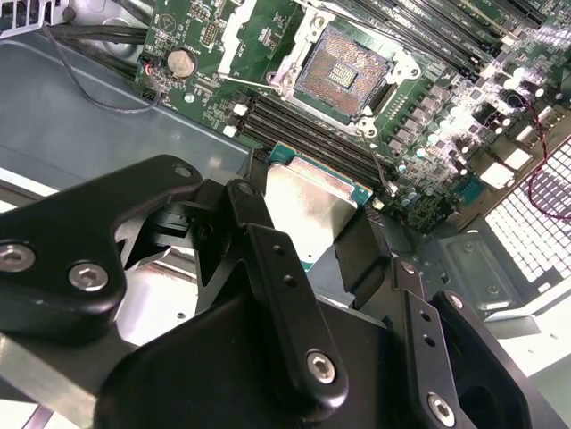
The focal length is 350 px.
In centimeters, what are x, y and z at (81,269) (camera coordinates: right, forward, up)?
(-3.7, 6.4, -1.0)

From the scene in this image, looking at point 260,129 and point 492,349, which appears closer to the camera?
point 492,349

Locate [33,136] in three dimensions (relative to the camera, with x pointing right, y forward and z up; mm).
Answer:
(-141, 197, 42)

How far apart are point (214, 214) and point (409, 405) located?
73 mm

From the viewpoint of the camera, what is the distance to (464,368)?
100 millimetres

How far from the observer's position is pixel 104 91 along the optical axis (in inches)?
10.50

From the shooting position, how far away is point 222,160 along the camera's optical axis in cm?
27.9

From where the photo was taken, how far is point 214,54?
26.7 centimetres

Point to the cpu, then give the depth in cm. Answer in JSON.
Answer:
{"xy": [308, 206], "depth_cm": 15.2}

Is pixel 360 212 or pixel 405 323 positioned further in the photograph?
pixel 360 212

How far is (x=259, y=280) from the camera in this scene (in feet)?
0.261

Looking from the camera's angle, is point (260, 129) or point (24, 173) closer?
point (24, 173)

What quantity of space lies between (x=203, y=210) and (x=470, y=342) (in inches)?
3.45

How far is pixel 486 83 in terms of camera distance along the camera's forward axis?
27.2 centimetres

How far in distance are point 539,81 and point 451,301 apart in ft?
0.820

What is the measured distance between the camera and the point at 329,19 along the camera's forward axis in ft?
0.811

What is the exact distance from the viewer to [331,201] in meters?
0.151

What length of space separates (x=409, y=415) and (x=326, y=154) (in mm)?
260
